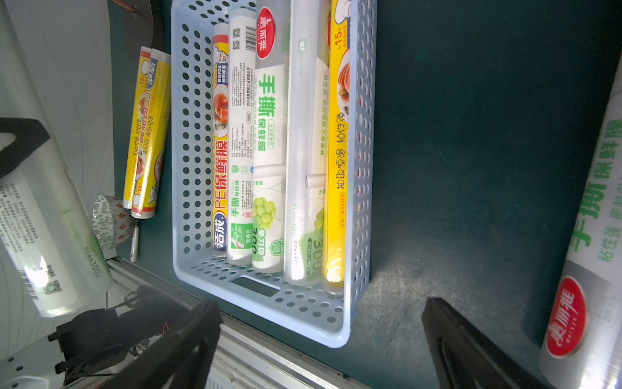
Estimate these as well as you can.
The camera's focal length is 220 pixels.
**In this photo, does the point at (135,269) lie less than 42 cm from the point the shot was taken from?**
No

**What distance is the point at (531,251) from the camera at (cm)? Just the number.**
17.9

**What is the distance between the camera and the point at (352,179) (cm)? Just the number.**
16.6

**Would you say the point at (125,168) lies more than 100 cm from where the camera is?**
No

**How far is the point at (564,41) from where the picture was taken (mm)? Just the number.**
167

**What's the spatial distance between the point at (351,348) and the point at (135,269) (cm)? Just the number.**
55.0

